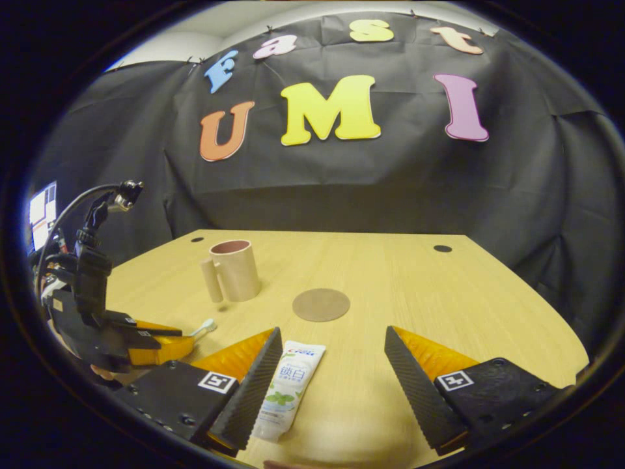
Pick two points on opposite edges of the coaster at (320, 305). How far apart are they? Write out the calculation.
Actual size ≈ 9.8 cm
Opposite edges: (291, 305), (350, 305)
Size in the image = 350 - 291 = 59 px
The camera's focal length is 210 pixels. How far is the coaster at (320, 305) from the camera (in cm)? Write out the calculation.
Depth = focal length × actual size / size in the image = 210 × 9.8 / 59 = 34.9 cm
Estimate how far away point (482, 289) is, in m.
0.319
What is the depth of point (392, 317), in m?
0.288
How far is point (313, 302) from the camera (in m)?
0.340
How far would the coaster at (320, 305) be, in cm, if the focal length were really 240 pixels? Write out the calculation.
Depth = focal length × actual size / size in the image = 240 × 9.8 / 59 = 39.9 cm
